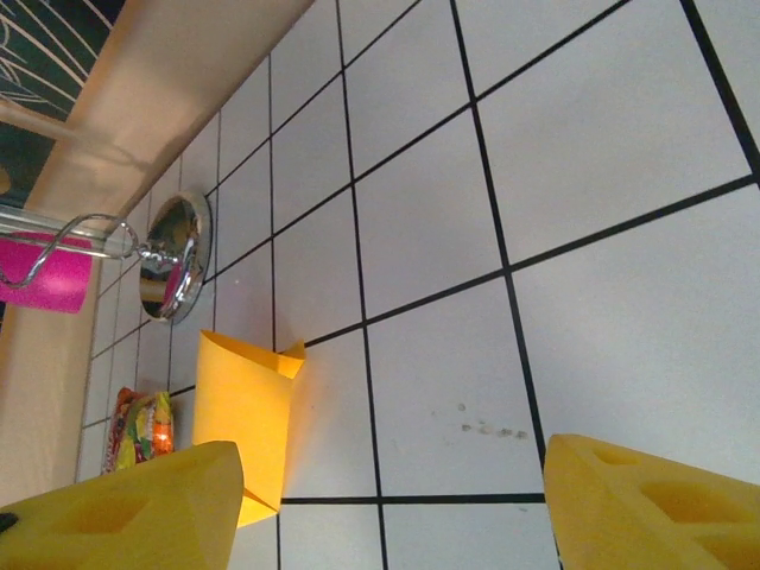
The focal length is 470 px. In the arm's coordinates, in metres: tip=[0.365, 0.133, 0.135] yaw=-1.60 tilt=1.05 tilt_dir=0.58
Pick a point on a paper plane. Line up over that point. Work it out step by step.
Paper plane: pixel (244, 410)
Going straight down, the gripper lands at: (620, 454)
Error right in the picture ~ -0.222 m
Error up in the picture ~ 0.030 m
Picture right, in the arm's axes = (cos(yaw), sin(yaw)) = (cos(-1.60), sin(-1.60)) = (-0.029, -1.000)
Picture up, in the arm's axes = (-sin(yaw), cos(yaw)) = (1.000, -0.029)
Move = error right * picture right + error up * picture up = -0.222 * (-0.029, -1.000) + 0.030 * (1.000, -0.029) = (0.036, 0.221) m
Goal = tip + move = (0.365, 0.133) + (0.036, 0.221) = (0.401, 0.354) m
Length of the move = sqrt(0.036**2 + 0.221**2) = 0.224 m
Lined up already (within 0.02 m)? 0.224 >= 0.02, so no
